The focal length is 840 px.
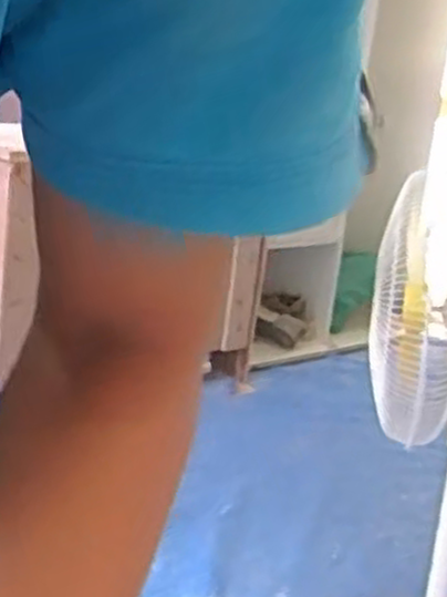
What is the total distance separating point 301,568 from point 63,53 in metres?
1.772

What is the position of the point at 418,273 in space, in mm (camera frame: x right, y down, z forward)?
(291, -42, 1313)

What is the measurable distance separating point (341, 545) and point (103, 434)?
170.7 cm

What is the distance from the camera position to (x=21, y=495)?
0.332 metres

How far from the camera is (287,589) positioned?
70.69 inches

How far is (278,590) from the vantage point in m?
1.792

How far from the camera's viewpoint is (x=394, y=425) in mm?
1334

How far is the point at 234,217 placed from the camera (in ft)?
0.864

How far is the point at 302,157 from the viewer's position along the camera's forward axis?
25.4 centimetres

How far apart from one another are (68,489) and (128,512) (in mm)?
25

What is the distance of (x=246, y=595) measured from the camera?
1.790 m

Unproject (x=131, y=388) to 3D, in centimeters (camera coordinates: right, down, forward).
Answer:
(-3.6, 3.4, 32.9)

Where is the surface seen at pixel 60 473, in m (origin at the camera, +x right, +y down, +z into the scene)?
(-0.064, 0.067, 0.328)

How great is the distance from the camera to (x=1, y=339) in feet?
6.481

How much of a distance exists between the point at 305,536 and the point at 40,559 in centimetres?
178.4

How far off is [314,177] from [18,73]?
3.86 inches

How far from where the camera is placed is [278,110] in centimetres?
24.5
